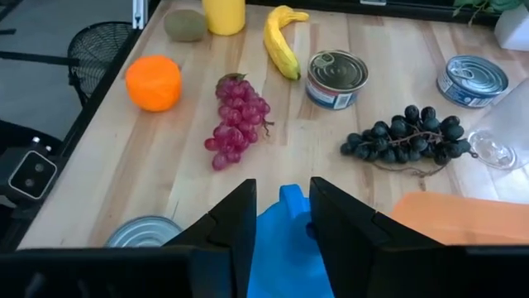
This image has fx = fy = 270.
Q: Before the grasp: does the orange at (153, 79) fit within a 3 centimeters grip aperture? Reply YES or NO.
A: NO.
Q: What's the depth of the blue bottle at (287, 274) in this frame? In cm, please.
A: I'd say 11.3 centimeters.
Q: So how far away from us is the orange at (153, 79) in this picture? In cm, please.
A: It's 34.4 centimeters away.
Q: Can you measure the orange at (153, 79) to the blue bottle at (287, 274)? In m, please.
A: It's about 0.308 meters.
